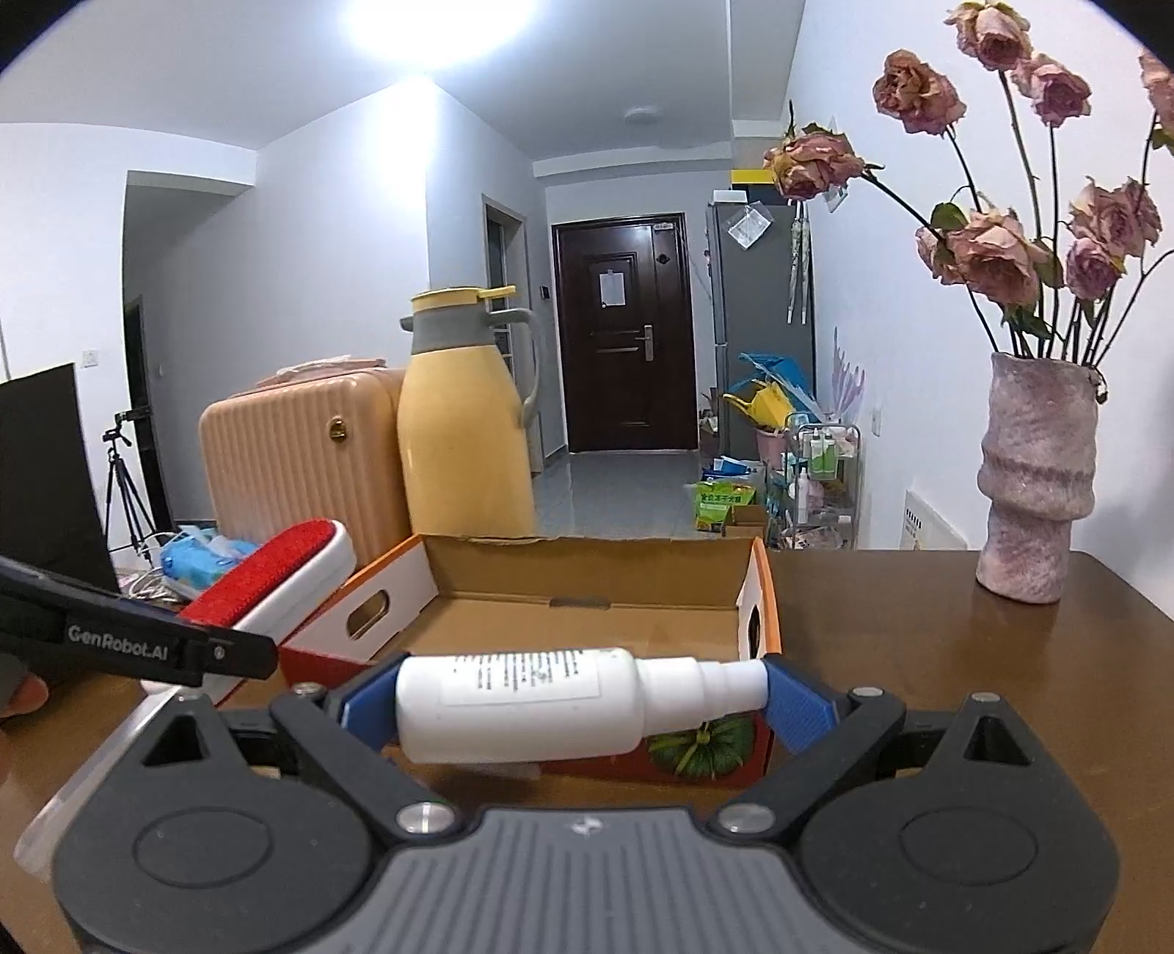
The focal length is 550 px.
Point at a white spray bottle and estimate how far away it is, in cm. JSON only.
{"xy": [529, 705], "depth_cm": 11.2}
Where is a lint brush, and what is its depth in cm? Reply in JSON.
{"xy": [279, 580], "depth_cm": 21.4}
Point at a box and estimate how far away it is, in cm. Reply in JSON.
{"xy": [588, 588], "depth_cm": 51.0}
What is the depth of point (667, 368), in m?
4.566
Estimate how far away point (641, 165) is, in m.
3.866
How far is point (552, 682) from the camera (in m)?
0.116
